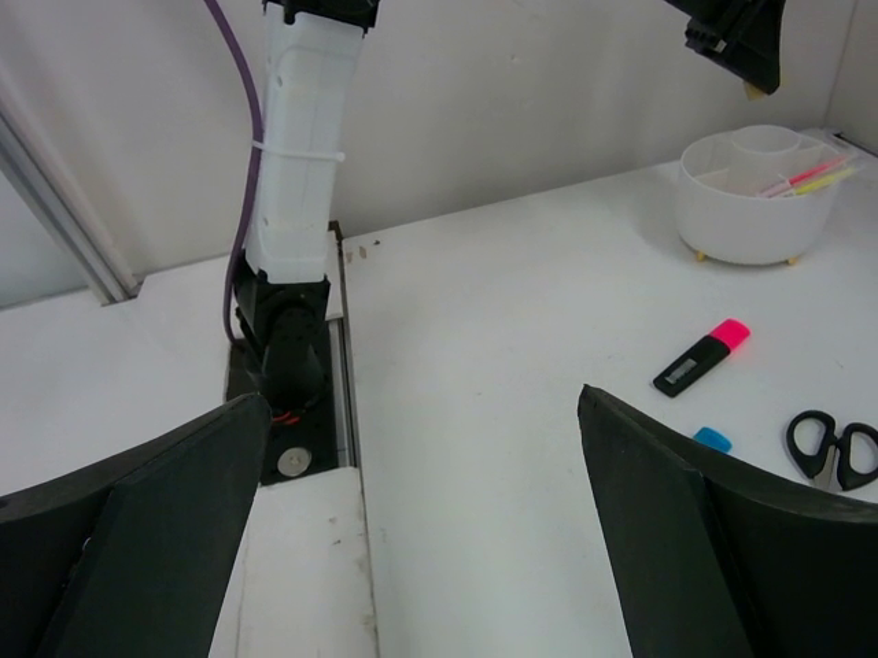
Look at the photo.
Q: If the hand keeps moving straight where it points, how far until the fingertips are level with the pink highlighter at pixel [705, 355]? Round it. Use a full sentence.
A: Only counting the approach direction, the pink highlighter at pixel [705, 355] is forward of the fingertip plane by 21 cm.
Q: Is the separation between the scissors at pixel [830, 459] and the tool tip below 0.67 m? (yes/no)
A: yes
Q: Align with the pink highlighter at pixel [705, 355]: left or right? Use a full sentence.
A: With respect to the fingers, the pink highlighter at pixel [705, 355] is located on the right.
